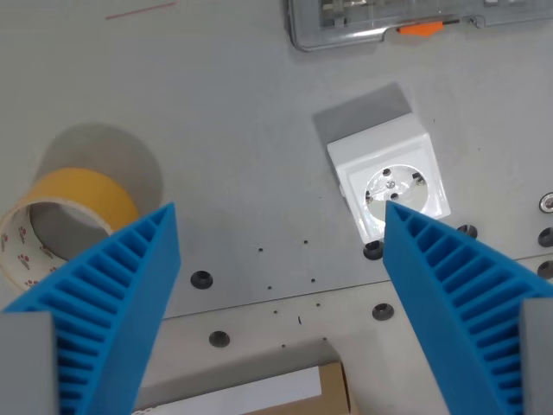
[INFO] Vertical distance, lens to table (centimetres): 35.6
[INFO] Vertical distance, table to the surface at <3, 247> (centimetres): 4.5
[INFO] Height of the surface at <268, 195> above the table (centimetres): 0.0
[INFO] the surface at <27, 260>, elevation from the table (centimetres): 2.9
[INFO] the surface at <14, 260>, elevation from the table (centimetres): 3.9
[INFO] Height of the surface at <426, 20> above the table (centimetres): 1.8
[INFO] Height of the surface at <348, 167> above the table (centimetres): 4.8
